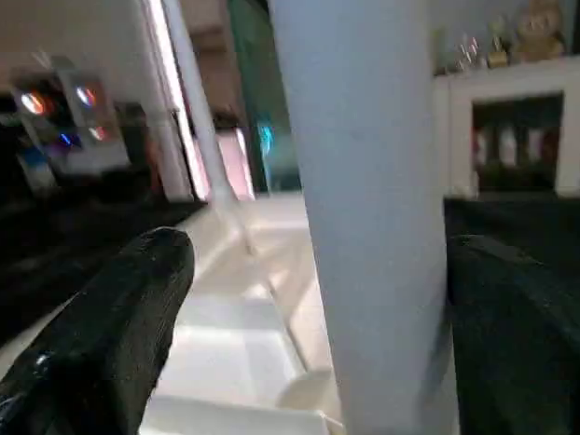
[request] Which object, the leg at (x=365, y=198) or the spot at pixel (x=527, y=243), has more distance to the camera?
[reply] The spot at pixel (x=527, y=243)
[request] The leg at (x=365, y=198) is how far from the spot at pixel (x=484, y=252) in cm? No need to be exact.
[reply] 3 cm
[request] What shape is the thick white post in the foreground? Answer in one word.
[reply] Cylindrical
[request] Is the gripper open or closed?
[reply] It is open.
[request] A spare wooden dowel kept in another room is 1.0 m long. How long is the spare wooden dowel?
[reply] The spare wooden dowel is 1.0 m long.
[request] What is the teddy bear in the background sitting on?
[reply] The teddy bear is on top of a white cabinet.
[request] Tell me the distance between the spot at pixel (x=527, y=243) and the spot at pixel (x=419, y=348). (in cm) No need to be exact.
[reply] 32 cm
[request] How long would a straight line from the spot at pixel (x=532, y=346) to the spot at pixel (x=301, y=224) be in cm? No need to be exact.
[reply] 41 cm
